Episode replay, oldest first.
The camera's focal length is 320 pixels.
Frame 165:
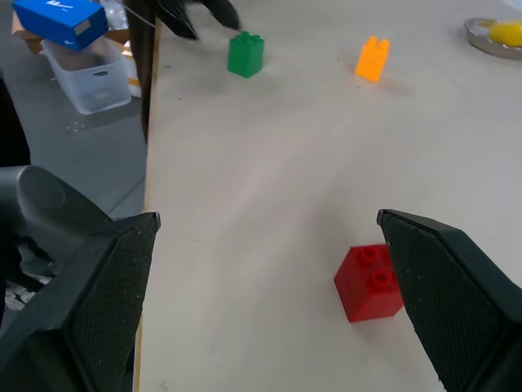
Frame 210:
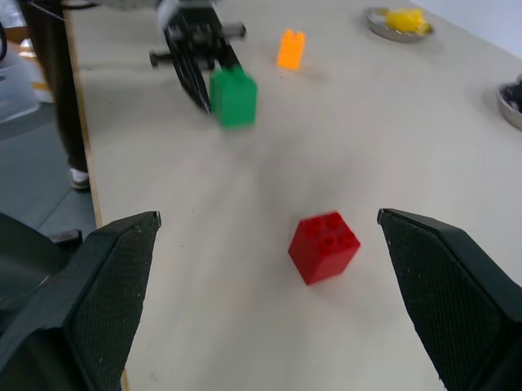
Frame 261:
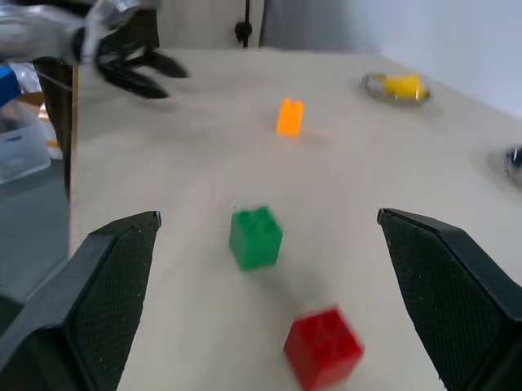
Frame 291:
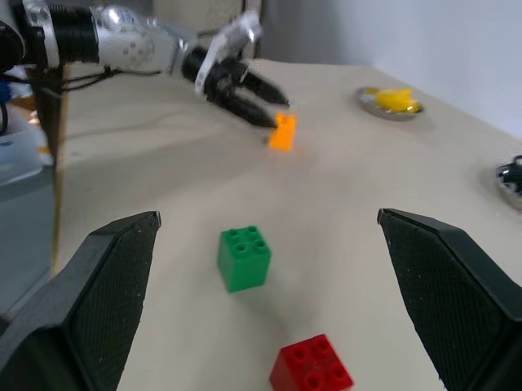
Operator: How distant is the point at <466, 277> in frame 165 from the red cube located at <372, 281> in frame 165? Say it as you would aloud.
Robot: Eleven centimetres
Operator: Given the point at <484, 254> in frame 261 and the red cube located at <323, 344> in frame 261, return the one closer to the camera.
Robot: The point at <484, 254> in frame 261
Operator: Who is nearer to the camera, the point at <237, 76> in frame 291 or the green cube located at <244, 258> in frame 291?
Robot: The green cube located at <244, 258> in frame 291
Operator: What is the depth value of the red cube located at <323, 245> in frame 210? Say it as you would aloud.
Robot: Twenty centimetres
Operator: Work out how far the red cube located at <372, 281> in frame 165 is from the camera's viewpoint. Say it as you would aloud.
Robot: Seventeen centimetres
